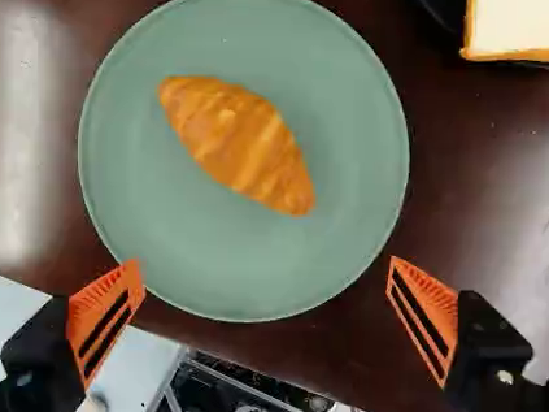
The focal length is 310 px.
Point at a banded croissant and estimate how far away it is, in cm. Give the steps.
Position in the image: (239, 144)
Edge pixels: (158, 97), (309, 176)
Span in pixels = sqrt((309 - 158)^2 + (176 - 97)^2) = 170 px
Real span: about 12.4 cm
Distance = focal length * real span / span in pixels = 310 * 12.4 / 170 = 22.6 cm
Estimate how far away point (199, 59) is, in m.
0.244
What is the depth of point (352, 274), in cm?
24.4
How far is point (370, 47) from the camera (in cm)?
23.8
